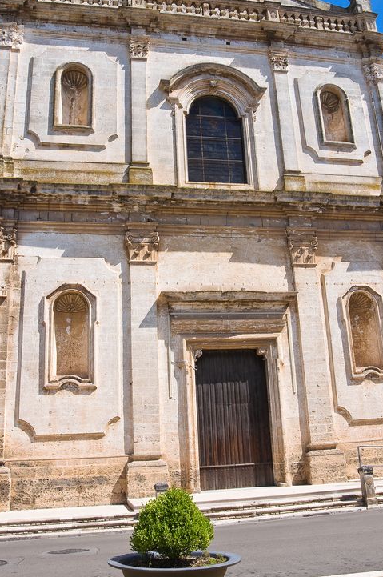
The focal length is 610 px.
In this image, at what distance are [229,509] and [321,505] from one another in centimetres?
182

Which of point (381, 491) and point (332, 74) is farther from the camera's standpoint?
point (332, 74)

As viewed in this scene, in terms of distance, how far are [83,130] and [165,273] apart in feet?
14.1

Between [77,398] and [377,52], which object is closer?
[77,398]

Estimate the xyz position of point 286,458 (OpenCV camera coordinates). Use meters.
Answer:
(2.17, 3.87, 14.11)

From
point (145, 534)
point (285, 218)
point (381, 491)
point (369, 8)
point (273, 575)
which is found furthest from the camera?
point (369, 8)

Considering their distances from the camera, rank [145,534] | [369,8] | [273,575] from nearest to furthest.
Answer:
1. [145,534]
2. [273,575]
3. [369,8]

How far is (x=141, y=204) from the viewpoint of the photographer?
569 inches

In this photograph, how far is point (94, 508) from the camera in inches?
497

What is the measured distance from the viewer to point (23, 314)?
13705 mm

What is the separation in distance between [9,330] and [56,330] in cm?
104

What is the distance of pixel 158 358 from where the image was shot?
13.9m

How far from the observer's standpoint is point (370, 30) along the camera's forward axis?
17866mm

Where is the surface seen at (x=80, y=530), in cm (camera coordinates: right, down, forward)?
(-192, 418, 1090)

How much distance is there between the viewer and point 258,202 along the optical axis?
49.7ft

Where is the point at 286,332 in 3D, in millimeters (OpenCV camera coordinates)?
(2321, 1064, 14883)

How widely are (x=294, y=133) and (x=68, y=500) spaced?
35.5 feet

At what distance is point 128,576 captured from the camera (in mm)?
5413

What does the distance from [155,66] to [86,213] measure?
4.81m

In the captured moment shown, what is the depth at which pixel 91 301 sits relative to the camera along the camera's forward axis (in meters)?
14.0

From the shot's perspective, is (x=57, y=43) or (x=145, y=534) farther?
(x=57, y=43)

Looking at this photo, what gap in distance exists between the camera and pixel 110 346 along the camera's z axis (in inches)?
549

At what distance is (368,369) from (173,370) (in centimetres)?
492
